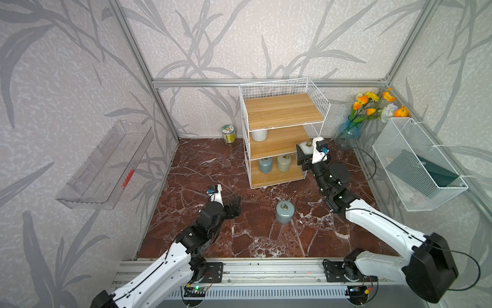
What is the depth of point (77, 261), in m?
0.593
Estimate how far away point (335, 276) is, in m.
0.741
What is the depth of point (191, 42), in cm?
83.6
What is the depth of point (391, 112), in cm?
85.9
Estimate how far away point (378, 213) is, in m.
0.518
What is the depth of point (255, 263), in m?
0.784
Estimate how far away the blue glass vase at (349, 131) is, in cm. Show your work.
Opposite edges: (340, 126), (358, 136)
Actual span ≈ 11.6 cm
Span in the image = sqrt((358 - 340)^2 + (136 - 126)^2) = 21 px
Focal length ≈ 190 px
Depth = focal length * actual span / span in the image = 190 * 11.6 / 21 = 105.0 cm
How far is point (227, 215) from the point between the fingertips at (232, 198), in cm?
10.2
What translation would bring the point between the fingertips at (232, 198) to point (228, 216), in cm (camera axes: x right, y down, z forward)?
-0.1, 4.6, -9.3
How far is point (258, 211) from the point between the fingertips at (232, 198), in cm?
17.7
